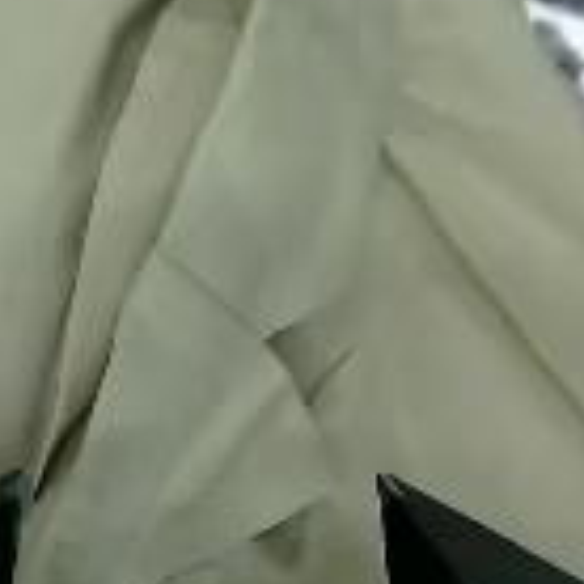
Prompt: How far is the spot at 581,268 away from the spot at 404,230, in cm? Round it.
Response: roughly 4cm

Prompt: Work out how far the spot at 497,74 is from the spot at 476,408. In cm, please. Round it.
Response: roughly 8cm

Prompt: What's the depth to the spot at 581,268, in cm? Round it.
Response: roughly 25cm

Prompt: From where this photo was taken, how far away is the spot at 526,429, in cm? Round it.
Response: roughly 26cm

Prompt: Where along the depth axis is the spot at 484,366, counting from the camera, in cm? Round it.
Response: roughly 26cm

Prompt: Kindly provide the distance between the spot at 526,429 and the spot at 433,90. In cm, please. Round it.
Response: roughly 9cm

